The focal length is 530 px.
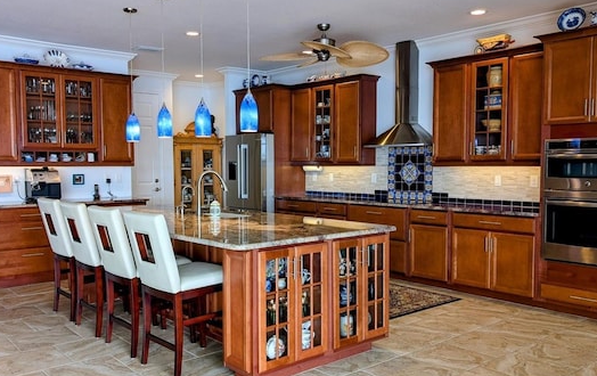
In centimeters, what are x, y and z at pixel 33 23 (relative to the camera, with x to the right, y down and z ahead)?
(-262, -163, 520)

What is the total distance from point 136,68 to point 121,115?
1.75 metres

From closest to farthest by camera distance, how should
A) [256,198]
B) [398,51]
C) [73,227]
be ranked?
[73,227]
[398,51]
[256,198]

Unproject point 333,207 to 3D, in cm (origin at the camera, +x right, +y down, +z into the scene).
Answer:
(42, 24, 646)

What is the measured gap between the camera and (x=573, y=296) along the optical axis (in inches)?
179

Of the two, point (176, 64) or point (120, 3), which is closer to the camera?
point (120, 3)

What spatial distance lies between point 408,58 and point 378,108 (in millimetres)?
767

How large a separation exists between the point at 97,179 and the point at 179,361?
404 centimetres

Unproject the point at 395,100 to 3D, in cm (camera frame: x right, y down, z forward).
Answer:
(114, -102, 621)

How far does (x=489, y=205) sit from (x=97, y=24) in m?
4.41

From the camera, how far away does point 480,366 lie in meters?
3.46

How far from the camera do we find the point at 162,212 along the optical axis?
4.60m

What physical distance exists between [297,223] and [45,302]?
109 inches

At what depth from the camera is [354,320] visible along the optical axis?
3.56 m

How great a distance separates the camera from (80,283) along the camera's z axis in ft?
14.2

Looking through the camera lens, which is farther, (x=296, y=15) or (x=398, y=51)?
(x=398, y=51)

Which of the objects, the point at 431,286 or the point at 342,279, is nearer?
the point at 342,279

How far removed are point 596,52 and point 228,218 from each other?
3281 millimetres

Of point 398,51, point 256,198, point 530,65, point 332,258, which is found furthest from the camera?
point 256,198

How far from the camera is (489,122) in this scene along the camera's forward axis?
5.31m

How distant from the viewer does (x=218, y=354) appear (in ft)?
12.0

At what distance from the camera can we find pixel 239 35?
576 centimetres

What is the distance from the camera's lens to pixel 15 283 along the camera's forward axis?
5.62 m
